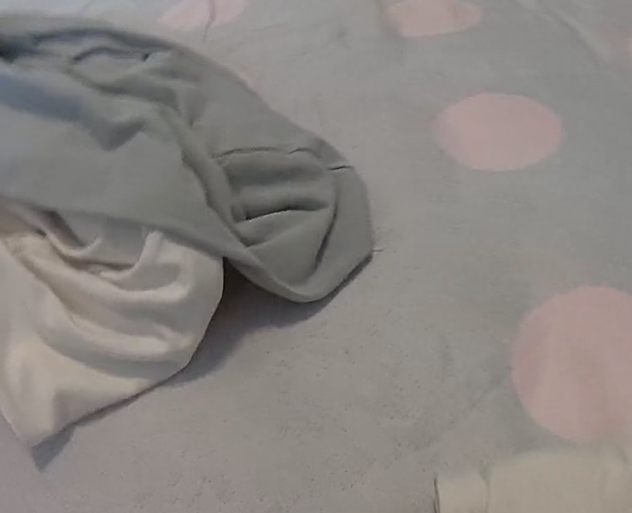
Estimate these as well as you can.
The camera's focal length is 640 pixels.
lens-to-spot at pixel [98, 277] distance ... 231 millimetres
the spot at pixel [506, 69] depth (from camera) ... 375 millimetres
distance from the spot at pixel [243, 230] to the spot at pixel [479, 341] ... 102 millimetres
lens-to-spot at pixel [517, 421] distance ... 214 millimetres
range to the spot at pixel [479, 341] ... 238 millimetres
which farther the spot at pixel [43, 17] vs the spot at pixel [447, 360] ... the spot at pixel [43, 17]
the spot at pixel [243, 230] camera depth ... 253 millimetres
